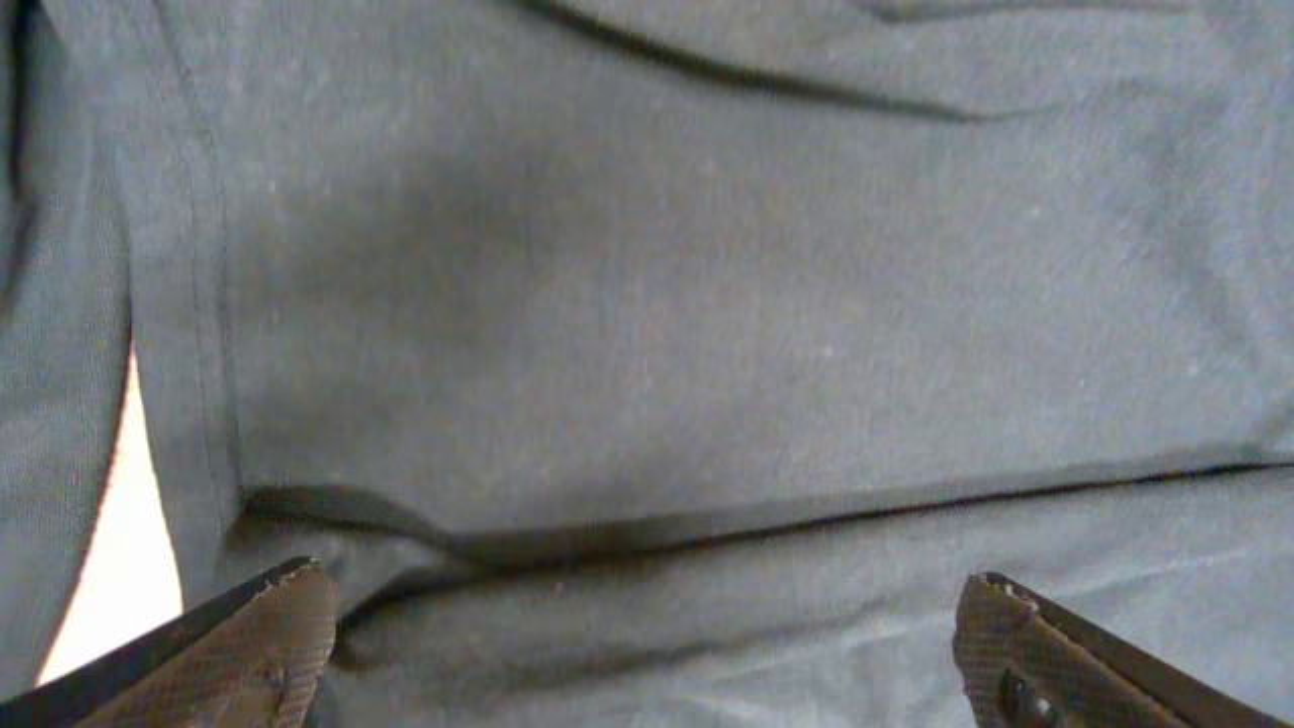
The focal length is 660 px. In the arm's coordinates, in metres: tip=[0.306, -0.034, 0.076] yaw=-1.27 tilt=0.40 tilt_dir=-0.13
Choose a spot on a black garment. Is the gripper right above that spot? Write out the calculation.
Black garment: pixel (643, 280)
Where the gripper would land: (590, 461)
Offset right in the picture: about 0.014 m
Offset up in the picture: about 0.049 m
Picture right, in the arm's axes = (cos(yaw), sin(yaw)) = (cos(-1.27), sin(-1.27)) = (0.296, -0.955)
Picture up, in the arm's axes = (-sin(yaw), cos(yaw)) = (0.955, 0.296)
Move = offset right * picture right + offset up * picture up = 0.014 * (0.296, -0.955) + 0.049 * (0.955, 0.296) = (0.051, 0.001) m
Goal = tip + move = (0.306, -0.034) + (0.051, 0.001) = (0.357, -0.033) m
Length of the move = sqrt(0.051^2 + 0.001^2) = 0.051 m
Lined up (within 0.02 m)? 0.051 >= 0.02, so no
